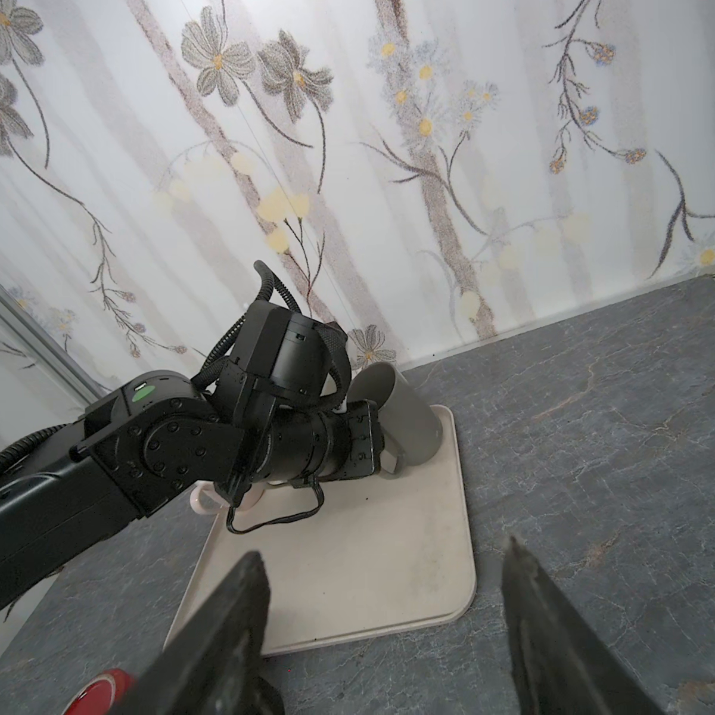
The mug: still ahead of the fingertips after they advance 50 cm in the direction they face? Nope.
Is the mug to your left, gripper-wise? Nope.
